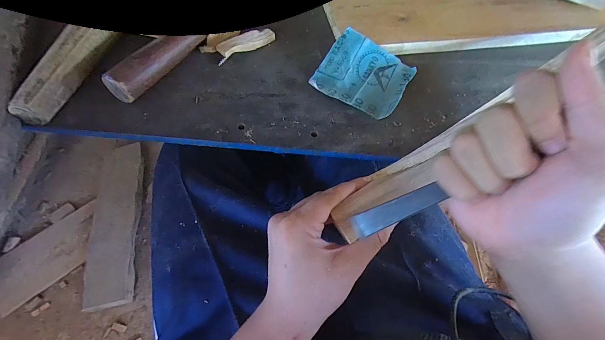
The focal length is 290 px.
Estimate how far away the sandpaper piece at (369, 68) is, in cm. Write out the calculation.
Opposite edges: (326, 54), (400, 100)
Real size ≈ 9.2 cm
Size in the image = sqrt((400 - 326)^2 + (100 - 54)^2) = 87 px
Depth = focal length * real size / size in the image = 290 * 9.2 / 87 = 30.7 cm
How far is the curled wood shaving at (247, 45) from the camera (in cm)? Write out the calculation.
Opposite edges: (218, 63), (275, 37)
Real size ≈ 6.9 cm
Size in the image = sqrt((275 - 218)^2 + (63 - 37)^2) = 63 px
Depth = focal length * real size / size in the image = 290 * 6.9 / 63 = 31.8 cm
